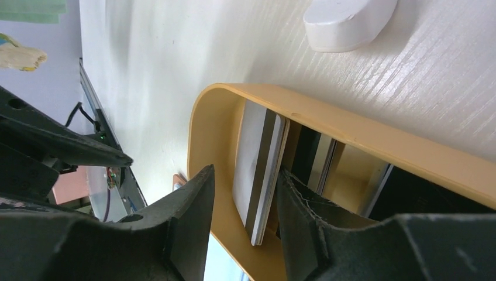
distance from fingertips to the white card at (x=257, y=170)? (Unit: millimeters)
8 millimeters
